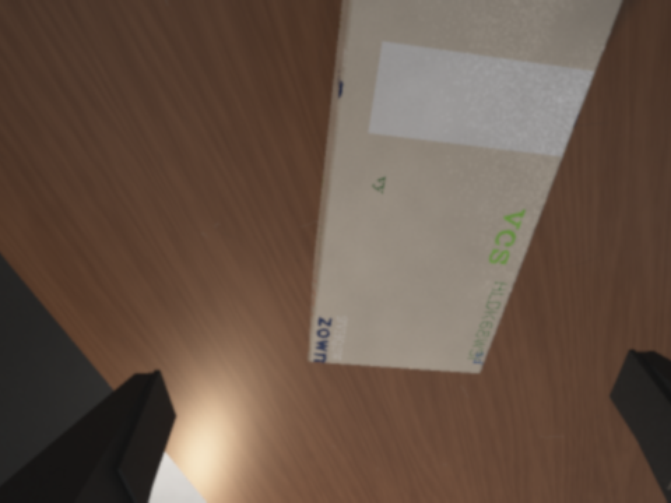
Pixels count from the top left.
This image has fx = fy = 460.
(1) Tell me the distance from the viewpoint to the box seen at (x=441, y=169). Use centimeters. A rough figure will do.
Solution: approximately 14 cm
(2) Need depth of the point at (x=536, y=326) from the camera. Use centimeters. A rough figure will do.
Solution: approximately 27 cm
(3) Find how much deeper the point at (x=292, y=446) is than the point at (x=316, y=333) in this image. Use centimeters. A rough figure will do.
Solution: approximately 15 cm
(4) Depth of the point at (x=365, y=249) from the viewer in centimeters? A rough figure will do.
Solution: approximately 15 cm
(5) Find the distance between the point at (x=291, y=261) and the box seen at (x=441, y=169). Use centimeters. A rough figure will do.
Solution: approximately 12 cm
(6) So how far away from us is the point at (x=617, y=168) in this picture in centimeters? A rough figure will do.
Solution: approximately 22 cm
